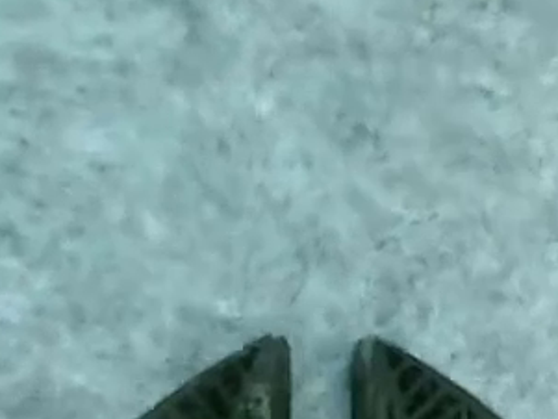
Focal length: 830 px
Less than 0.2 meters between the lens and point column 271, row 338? yep
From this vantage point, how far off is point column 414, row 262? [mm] 112 millimeters
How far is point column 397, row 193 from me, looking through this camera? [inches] 4.3 inches
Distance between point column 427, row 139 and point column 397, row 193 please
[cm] 0.8 centimeters
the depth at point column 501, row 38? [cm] 10.3 centimeters
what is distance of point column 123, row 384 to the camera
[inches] 4.8 inches
